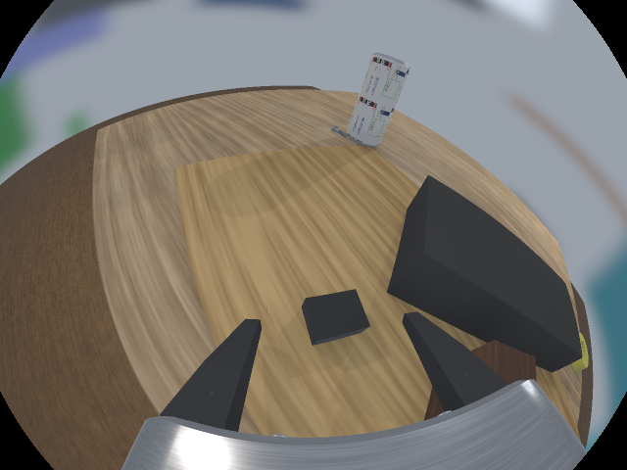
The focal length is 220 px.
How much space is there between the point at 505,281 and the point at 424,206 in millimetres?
81

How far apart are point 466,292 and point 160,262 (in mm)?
187

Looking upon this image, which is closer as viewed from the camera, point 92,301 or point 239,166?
point 239,166

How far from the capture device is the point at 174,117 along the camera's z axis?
0.253 m

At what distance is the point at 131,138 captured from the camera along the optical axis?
0.649ft

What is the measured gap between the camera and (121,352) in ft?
2.144

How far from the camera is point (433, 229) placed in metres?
0.118

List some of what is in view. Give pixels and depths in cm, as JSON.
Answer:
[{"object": "can", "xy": [377, 99], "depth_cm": 23.2}, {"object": "box", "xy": [482, 278], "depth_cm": 10.1}, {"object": "block", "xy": [334, 316], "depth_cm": 10.4}]

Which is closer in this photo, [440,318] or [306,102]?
[440,318]

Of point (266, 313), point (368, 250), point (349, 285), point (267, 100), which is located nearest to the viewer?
point (266, 313)

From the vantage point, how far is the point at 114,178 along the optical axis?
147 millimetres

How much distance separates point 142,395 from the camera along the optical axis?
1.873 feet

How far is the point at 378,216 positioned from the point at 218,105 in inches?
12.86

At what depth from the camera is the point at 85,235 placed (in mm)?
948

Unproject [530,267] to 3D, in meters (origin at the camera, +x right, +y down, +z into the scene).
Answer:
(0.197, 0.030, 0.126)

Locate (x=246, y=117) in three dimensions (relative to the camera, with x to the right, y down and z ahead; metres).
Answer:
(-0.099, -0.173, 0.280)

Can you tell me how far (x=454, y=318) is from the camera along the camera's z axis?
0.120 m

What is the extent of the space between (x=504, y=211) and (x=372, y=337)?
1.323ft
